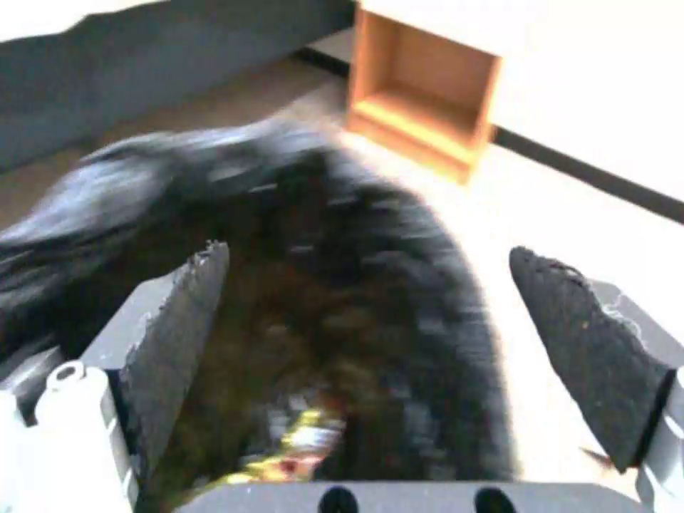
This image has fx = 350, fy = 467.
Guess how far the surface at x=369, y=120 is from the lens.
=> 106.5cm.
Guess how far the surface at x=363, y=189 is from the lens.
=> 20.1cm.
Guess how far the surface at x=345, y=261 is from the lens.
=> 22.0cm.
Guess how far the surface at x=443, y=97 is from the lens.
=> 118.8cm.
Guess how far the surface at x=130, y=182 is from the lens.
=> 17.3cm.
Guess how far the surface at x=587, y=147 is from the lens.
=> 105.6cm.
